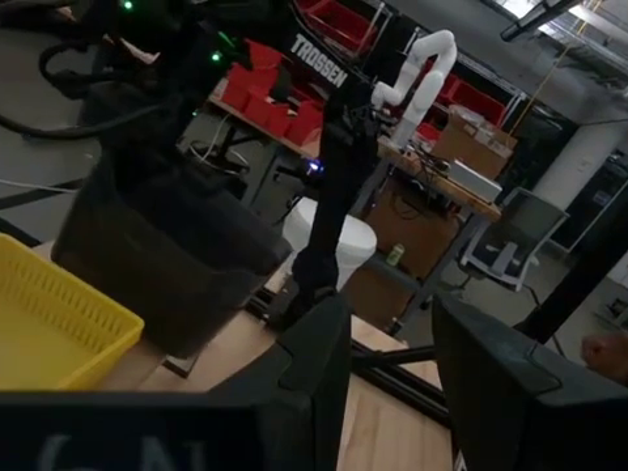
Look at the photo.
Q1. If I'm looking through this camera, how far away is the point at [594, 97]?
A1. 4.70 m

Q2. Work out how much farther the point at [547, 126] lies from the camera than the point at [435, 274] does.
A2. 2.25 m

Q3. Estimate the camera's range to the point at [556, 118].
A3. 4.73 m

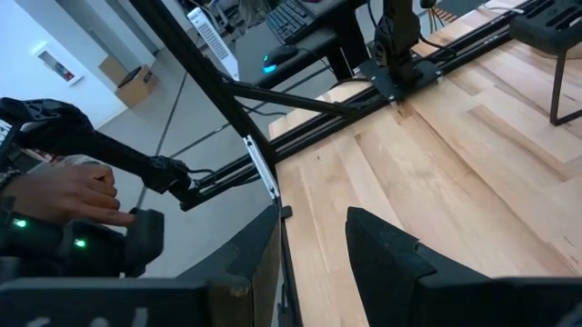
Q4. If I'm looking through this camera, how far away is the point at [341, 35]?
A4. 1.01 m

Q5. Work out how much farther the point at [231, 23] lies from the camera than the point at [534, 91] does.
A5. 3.52 m

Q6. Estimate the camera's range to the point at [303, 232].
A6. 0.55 m

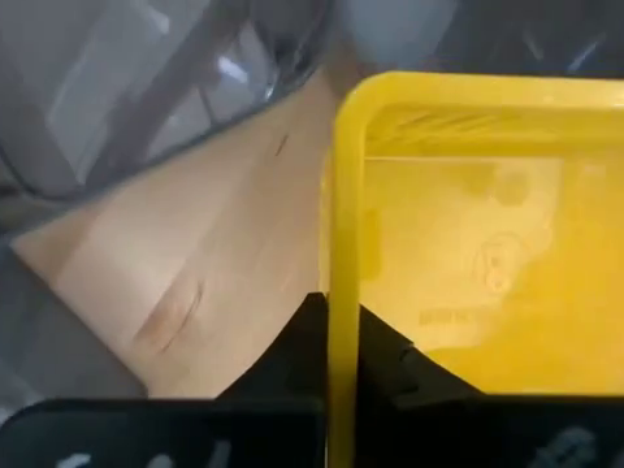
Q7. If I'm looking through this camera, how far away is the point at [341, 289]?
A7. 0.07 m

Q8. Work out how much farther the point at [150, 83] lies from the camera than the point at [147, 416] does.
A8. 0.14 m

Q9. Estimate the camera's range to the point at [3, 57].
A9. 0.16 m

